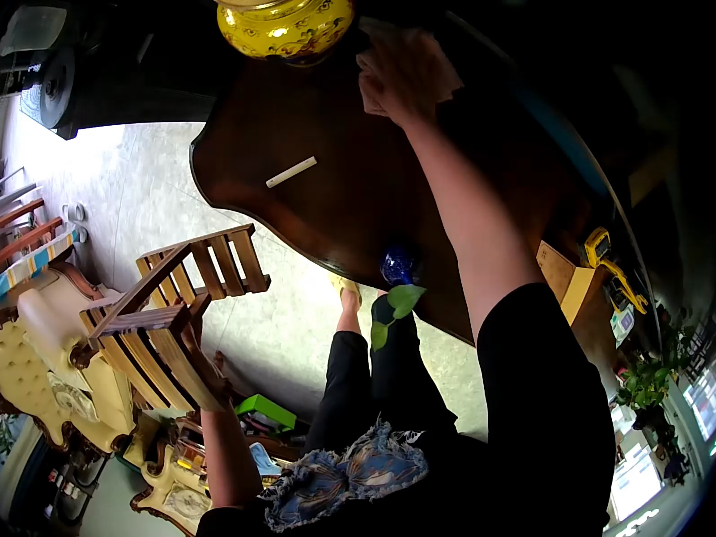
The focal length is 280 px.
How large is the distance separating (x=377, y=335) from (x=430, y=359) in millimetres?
1119

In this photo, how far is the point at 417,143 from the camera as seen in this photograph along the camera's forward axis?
0.359m

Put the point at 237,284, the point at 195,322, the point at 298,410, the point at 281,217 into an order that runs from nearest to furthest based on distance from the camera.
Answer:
the point at 195,322
the point at 237,284
the point at 281,217
the point at 298,410

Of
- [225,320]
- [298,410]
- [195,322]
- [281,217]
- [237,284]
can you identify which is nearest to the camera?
[195,322]

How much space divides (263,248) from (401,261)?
75.1 cm

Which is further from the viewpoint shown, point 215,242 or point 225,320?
point 225,320

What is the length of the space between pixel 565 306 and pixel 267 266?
3.466 feet

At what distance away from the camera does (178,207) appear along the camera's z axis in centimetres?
98.0

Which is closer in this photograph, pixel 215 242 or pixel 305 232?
pixel 215 242

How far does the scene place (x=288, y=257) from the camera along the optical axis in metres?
1.113

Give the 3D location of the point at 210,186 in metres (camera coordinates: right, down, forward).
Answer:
(-0.286, -0.162, 0.464)

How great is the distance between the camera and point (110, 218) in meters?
0.960

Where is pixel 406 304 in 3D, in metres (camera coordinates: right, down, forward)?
(0.058, 0.043, 0.324)

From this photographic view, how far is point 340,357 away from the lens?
0.822 metres

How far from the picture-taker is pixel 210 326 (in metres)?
1.257

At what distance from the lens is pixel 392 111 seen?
38.4cm

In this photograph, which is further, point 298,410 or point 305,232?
point 298,410

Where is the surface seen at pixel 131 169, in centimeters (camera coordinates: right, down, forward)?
(-101.5, -45.2, 87.0)

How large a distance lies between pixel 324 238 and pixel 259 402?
3.485ft

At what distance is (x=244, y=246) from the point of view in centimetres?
39.9

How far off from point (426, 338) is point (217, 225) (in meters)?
1.103

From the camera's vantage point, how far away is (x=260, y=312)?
48.06 inches

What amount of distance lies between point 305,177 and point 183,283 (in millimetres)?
292
